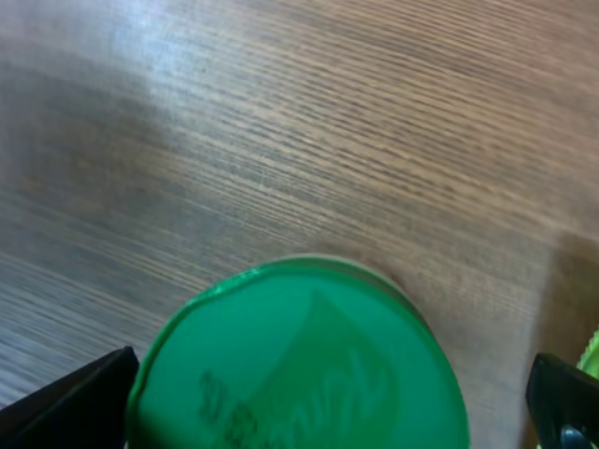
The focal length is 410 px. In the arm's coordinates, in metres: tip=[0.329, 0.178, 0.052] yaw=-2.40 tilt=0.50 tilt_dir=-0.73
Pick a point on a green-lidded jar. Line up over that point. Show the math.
Green-lidded jar: pixel (296, 362)
Where the gripper would land: (332, 371)
Offset right in the picture: about -0.006 m
Offset up in the picture: about 0.008 m
Picture right, in the arm's axes = (cos(yaw), sin(yaw)) = (cos(-2.40), sin(-2.40)) = (-0.737, -0.675)
Picture up, in the arm's axes = (-sin(yaw), cos(yaw)) = (0.675, -0.737)
Move = offset right * picture right + offset up * picture up = -0.006 * (-0.737, -0.675) + 0.008 * (0.675, -0.737) = (0.010, -0.002) m
New position = tip + move = (0.329, 0.178) + (0.010, -0.002) = (0.339, 0.176) m
Length of the move = sqrt(0.010^2 + (-0.002)^2) = 0.010 m
Lined up before moving (within 0.02 m)? 0.010 < 0.02, so yes
